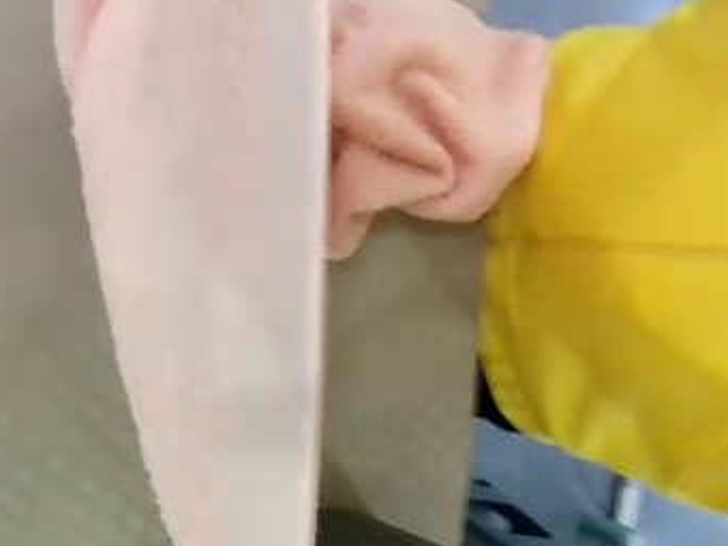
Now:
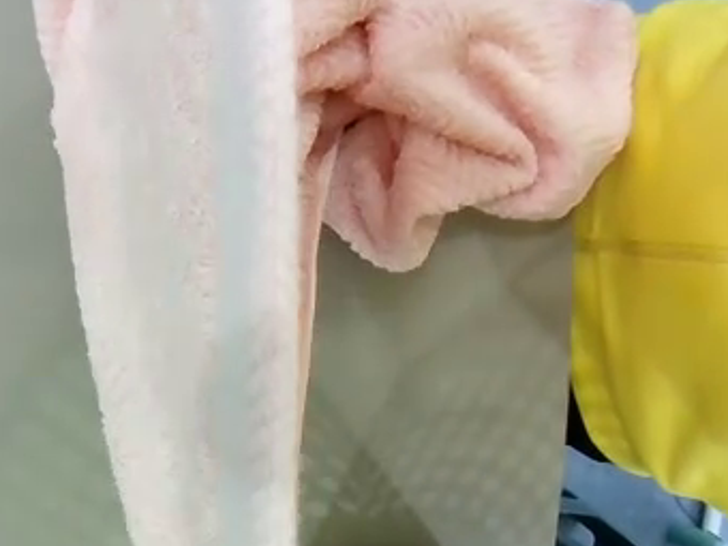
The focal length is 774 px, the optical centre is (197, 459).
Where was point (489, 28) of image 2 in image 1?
[420, 59]
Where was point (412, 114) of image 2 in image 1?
[349, 128]
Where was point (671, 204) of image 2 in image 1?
[569, 209]
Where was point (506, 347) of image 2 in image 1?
[424, 328]
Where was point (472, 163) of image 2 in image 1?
[399, 171]
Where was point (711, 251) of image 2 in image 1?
[600, 248]
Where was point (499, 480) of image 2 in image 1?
[416, 442]
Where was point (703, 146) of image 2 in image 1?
[598, 161]
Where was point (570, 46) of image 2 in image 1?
[490, 74]
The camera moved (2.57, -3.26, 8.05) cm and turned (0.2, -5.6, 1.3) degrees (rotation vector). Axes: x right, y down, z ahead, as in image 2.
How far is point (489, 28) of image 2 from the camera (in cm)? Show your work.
In image 1: (420, 59)
Lens distortion: too large to triangulate
Estimated depth: about 36.5 cm
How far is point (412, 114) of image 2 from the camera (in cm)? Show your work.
In image 1: (349, 128)
Lens distortion: too large to triangulate
Estimated depth: about 37.2 cm
